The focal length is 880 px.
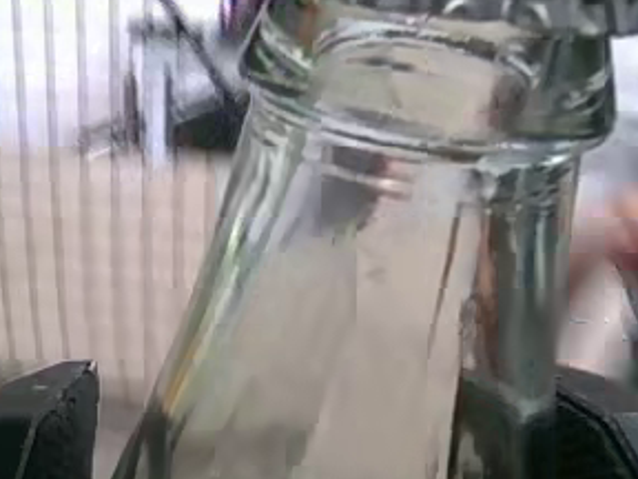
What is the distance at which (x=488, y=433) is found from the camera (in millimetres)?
77

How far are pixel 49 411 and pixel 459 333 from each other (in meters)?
0.039

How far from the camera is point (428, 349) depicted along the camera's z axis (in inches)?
3.02

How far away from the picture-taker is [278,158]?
0.263 ft

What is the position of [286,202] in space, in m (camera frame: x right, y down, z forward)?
(-0.003, -0.003, 0.079)

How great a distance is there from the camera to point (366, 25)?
7.5 cm

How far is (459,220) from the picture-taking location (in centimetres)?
7.8

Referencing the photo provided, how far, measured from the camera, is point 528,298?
7.9cm

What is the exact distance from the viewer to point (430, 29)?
0.075m

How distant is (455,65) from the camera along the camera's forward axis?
7.6 centimetres

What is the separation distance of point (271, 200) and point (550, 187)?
0.081 feet

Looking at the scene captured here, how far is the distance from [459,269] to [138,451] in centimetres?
3.5

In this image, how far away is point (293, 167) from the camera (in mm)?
79

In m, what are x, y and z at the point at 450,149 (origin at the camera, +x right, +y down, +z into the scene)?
(0.011, -0.007, 0.076)

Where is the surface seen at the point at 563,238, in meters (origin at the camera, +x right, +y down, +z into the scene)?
(0.022, 0.000, 0.084)
